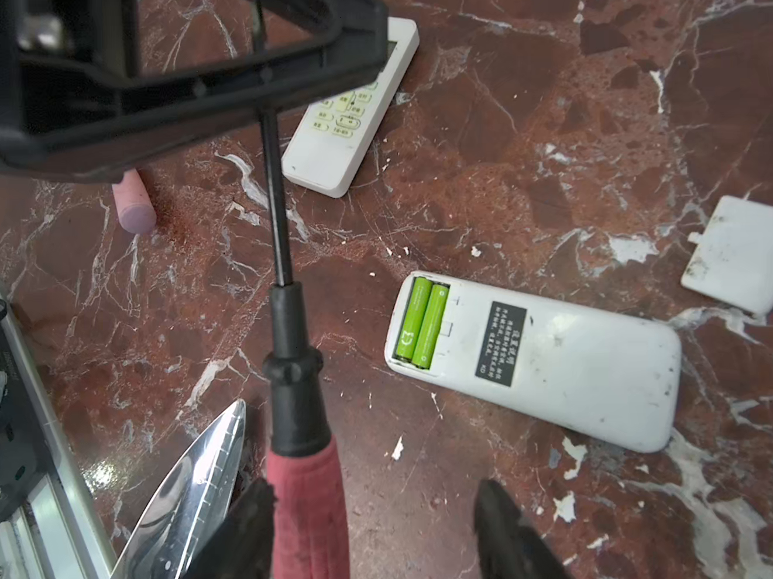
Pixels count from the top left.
Would you be wrong to say the loose cover at (742, 252) is in neither the centre nor the right of the picture? Yes.
To back away from the loose cover at (742, 252), should the gripper move toward the left or right side of the image? Left.
